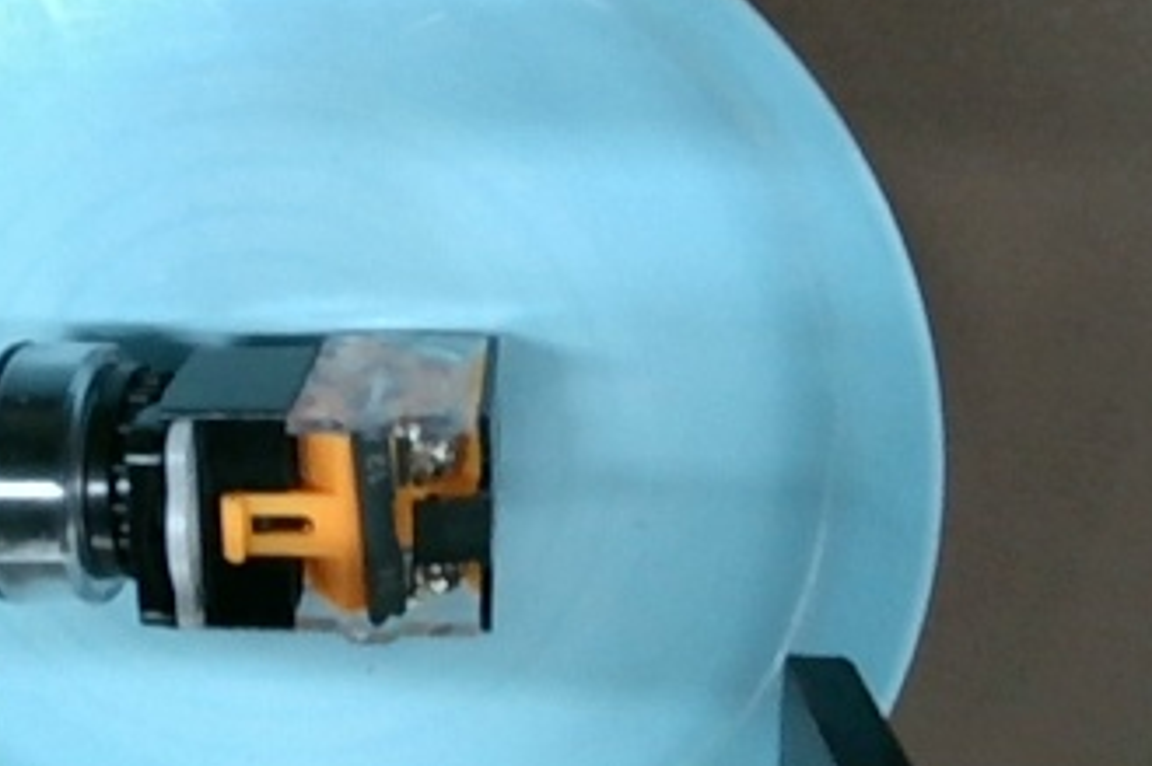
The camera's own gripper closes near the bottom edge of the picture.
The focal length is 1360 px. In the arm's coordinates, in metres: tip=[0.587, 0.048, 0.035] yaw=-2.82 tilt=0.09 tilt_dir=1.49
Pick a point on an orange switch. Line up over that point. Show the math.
Orange switch: pixel (253, 501)
Going straight down, the gripper lands at: (408, 580)
Gap right in the image ≈ -0.015 m
Gap up in the image ≈ 0.027 m
Image right, in the arm's axes = (cos(yaw), sin(yaw)) = (cos(-2.82), sin(-2.82)) = (-0.949, -0.316)
Image up, in the arm's axes = (-sin(yaw), cos(yaw)) = (0.316, -0.949)
Move = gap right × image right + gap up × image up = -0.015 × (-0.949, -0.316) + 0.027 × (0.316, -0.949) = (0.023, -0.021) m
New position = tip + move = (0.587, 0.048) + (0.023, -0.021) = (0.610, 0.027) m
Length of the move = √(0.023² + (-0.021)²) = 0.031 m
Lined up before the move (within 0.02 m)? 0.031 ≥ 0.02, so no
